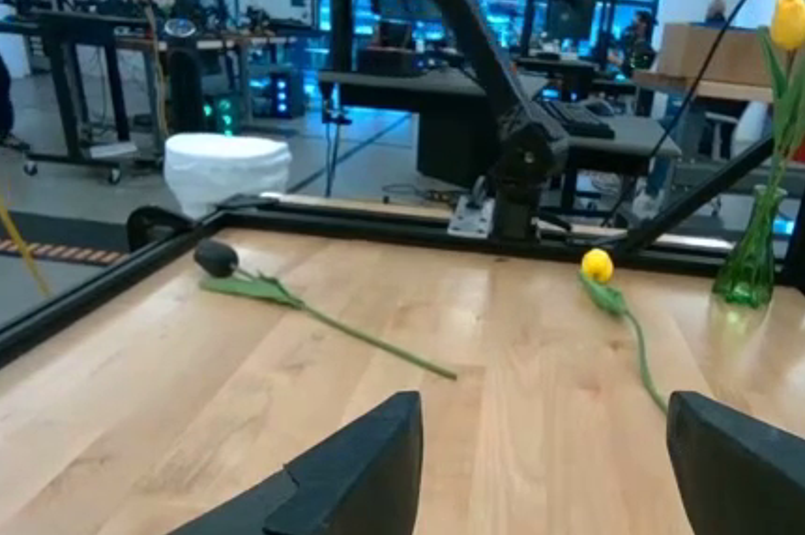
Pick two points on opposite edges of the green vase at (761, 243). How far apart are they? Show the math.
True span ~ 13.2 cm
Edges: (737, 303), (784, 191)
Apparent span = sqrt((784 - 737)**2 + (303 - 191)**2) = 121 px
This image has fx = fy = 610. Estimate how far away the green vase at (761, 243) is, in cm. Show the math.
Distance from the camera = focal length * true span / apparent span = 610 * 13.2 / 121 = 66.5 cm
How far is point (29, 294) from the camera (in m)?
2.544
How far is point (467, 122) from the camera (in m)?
1.358
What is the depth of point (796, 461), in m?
0.077
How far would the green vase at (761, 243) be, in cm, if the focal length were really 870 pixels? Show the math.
Distance from the camera = focal length * true span / apparent span = 870 * 13.2 / 121 = 94.9 cm
